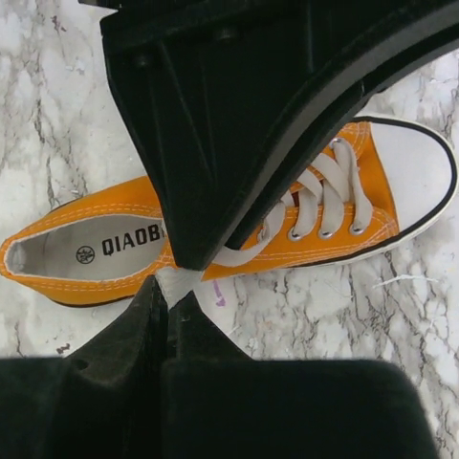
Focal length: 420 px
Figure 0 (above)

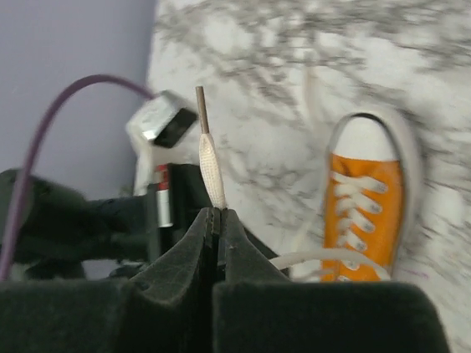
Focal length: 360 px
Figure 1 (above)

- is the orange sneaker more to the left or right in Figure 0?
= right
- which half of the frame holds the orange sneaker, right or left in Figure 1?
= right
